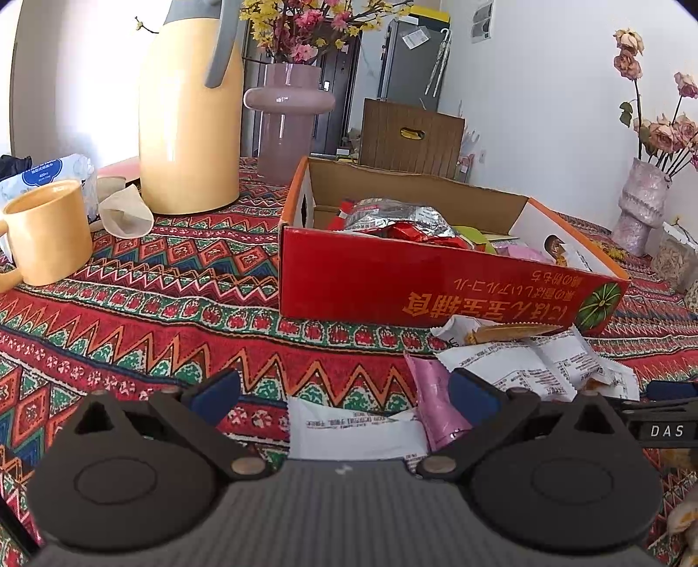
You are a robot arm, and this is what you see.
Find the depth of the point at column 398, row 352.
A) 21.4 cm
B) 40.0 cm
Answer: A)
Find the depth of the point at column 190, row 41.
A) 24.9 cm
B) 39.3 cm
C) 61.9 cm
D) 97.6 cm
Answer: A)
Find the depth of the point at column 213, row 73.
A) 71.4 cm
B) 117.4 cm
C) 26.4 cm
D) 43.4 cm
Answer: C)
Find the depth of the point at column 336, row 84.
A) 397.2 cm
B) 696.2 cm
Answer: A)
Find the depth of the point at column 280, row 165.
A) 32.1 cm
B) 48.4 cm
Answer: B)
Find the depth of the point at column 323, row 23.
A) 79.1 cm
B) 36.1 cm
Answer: B)
